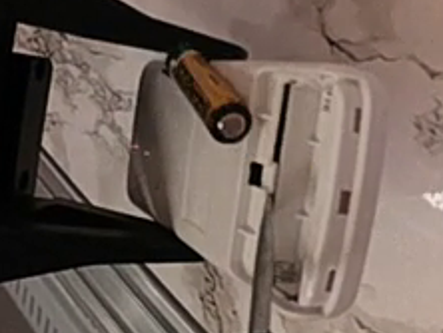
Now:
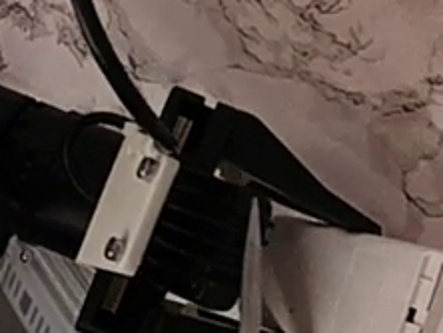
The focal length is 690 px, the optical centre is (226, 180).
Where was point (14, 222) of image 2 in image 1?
moved
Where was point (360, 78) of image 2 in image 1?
out of view
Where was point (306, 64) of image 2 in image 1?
out of view
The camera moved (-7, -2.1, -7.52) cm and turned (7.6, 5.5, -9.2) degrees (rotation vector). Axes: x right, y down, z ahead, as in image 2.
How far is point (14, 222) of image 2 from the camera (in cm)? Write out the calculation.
Same point in image 1: it moved, so can't triangulate
Estimated depth ≈ 26.6 cm
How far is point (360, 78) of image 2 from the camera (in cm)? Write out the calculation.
Same point in image 1: out of view, so can't triangulate
Estimated depth ≈ 35.2 cm
